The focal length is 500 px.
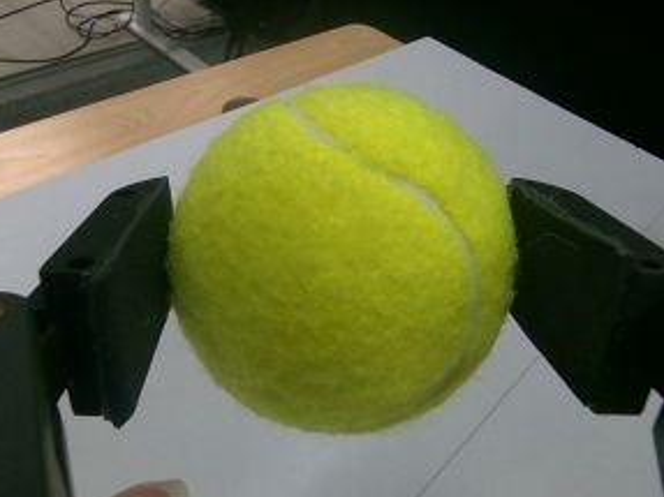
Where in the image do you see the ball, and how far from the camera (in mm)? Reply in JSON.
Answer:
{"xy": [341, 257], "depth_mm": 81}

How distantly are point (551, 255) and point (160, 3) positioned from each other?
2.297m

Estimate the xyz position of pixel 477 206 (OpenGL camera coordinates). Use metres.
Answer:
(0.025, 0.007, -0.090)

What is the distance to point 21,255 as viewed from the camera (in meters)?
0.286

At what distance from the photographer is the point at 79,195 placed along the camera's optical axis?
1.074 ft

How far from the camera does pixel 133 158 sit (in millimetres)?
363

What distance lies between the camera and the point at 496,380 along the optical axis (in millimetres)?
280

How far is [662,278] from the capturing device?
77mm

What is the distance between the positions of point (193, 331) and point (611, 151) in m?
0.482

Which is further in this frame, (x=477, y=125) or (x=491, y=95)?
(x=491, y=95)

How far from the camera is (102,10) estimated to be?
1939 millimetres

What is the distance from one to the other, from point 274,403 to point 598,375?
0.183 feet

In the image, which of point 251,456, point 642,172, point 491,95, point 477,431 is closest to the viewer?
point 251,456

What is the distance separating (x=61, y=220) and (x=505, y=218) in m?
0.296

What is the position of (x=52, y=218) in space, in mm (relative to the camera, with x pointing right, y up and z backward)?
(-179, 19, -309)

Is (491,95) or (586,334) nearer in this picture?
(586,334)

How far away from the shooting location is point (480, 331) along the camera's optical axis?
0.092 m

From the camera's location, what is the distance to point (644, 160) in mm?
470
